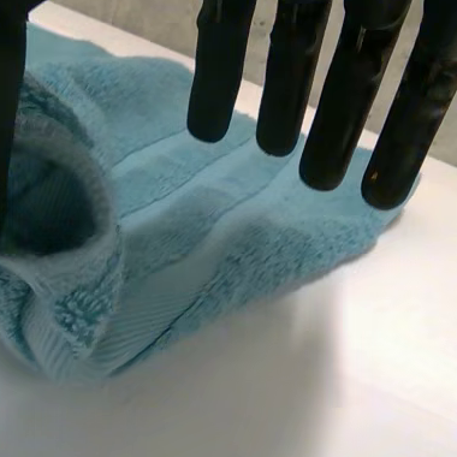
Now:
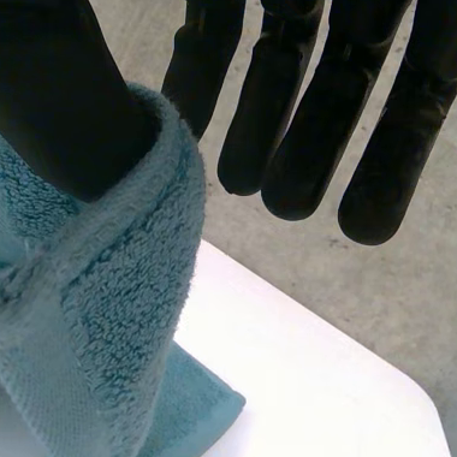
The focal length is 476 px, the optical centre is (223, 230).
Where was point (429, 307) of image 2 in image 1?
out of view
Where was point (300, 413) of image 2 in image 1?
[438, 212]
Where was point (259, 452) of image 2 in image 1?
[426, 240]
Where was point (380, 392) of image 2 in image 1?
out of view
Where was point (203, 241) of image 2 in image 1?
hidden
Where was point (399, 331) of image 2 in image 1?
out of view
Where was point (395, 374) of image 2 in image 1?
out of view
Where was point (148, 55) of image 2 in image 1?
out of view
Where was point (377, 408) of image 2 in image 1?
out of view
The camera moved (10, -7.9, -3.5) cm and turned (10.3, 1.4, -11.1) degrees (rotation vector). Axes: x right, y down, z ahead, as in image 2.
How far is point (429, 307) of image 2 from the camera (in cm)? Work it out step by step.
Same point in image 1: out of view, so can't triangulate
Estimated depth: about 67.2 cm
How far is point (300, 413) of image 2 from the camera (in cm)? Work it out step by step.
Same point in image 1: (438, 212)
Lens distortion: small
Corrected for the turn = (438, 212) rotated by (-10.3, -1.4, 11.1) degrees = (419, 338)
Parallax in x = 419 - 300 = 119 px
Pixels from centre = 419 - 223 = 196 px
Depth = (focal length * move right - pixels from centre * move ahead) / parallax = (476 * 10 - 196 * (-3.5)) / 119 = (4760 - (-686)) / 119 = 5446 / 119 = 45.8 cm
